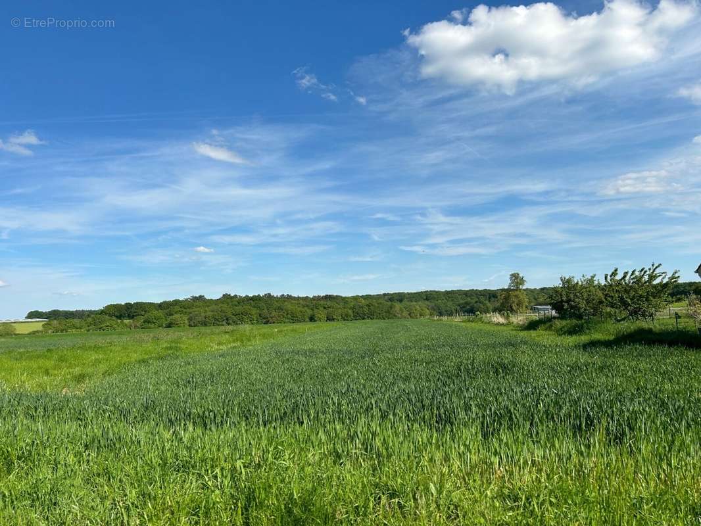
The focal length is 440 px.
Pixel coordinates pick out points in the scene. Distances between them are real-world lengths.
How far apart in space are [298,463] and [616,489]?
9.68 feet

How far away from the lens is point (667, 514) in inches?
135

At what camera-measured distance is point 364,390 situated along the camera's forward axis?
330 inches

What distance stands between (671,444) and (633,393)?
8.69 ft

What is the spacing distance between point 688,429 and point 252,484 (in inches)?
205

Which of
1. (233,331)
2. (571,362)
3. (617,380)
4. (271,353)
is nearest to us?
(617,380)

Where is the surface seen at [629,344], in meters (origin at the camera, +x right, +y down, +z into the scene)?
(11.15, 3.24, 17.45)

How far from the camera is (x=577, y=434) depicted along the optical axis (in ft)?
17.9

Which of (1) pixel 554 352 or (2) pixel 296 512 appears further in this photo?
(1) pixel 554 352

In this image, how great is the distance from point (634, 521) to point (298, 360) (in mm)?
13942

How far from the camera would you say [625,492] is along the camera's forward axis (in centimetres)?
379

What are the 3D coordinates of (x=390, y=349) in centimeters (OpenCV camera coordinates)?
(191, 409, 2069)

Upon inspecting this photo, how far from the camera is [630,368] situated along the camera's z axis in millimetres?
10516

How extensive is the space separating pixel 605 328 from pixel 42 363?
28.2m

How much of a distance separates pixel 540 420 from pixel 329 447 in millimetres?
2971

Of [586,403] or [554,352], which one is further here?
[554,352]

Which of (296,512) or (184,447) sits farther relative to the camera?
(184,447)

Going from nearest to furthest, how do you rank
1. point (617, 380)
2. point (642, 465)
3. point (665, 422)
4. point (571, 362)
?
point (642, 465)
point (665, 422)
point (617, 380)
point (571, 362)

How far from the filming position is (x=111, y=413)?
7340 mm

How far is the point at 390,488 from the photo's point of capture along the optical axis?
4.02m

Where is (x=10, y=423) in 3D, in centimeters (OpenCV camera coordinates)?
(-523, 247, 672)

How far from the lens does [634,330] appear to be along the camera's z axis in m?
20.9

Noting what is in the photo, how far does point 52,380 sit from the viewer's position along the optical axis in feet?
50.2
